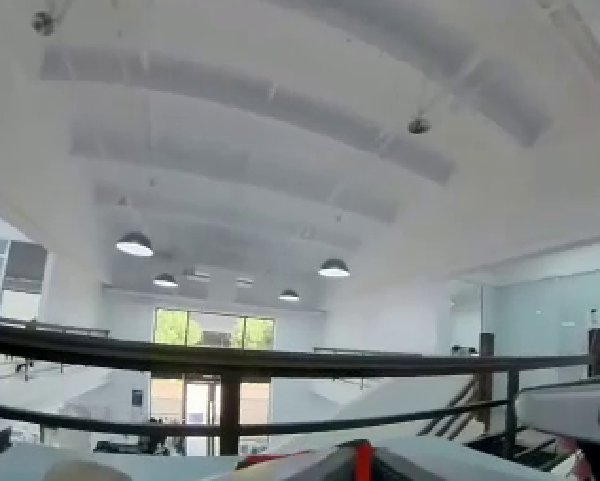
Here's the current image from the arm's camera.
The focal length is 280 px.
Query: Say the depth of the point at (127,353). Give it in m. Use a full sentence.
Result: The point at (127,353) has a depth from the camera of 0.70 m.
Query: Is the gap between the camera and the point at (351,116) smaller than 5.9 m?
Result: Yes
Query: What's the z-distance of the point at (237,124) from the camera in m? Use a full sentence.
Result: The distance between the lens and the point at (237,124) is 3.81 m.
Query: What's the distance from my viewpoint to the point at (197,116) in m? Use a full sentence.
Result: Along the camera's viewing axis, the point at (197,116) is 3.72 m out.
